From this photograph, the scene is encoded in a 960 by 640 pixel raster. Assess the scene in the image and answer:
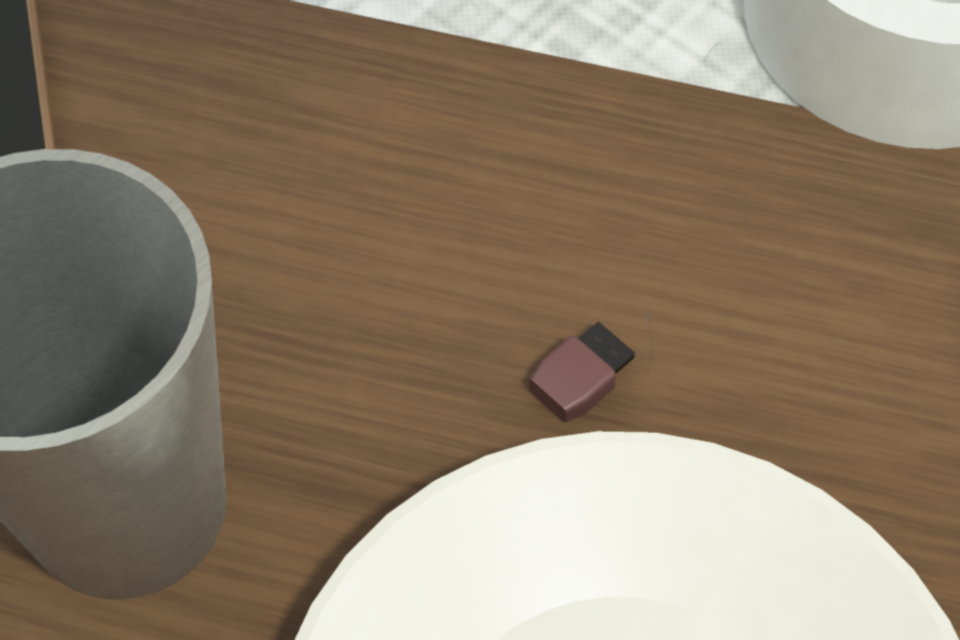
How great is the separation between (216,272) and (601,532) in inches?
5.37

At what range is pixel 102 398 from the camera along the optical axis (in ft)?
1.55

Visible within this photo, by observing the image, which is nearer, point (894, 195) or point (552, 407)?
point (552, 407)

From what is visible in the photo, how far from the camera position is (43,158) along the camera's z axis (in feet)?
1.30

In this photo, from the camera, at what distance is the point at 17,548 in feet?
1.53

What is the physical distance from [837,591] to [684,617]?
3.9 cm

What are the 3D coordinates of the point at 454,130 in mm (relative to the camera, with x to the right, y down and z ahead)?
(-8, -56, 535)

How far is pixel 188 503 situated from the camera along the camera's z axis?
42.8cm

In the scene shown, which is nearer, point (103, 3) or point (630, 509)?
point (630, 509)

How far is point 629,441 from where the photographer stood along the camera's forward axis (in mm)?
455

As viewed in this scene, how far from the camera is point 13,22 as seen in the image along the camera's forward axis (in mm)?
547

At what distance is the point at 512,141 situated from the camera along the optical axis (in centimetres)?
53.2

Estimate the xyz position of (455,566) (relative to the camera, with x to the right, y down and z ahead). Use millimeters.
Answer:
(-6, 62, 449)

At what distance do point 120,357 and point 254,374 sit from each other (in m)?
0.05

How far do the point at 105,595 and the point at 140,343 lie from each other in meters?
0.07

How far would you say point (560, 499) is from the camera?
1.493 ft
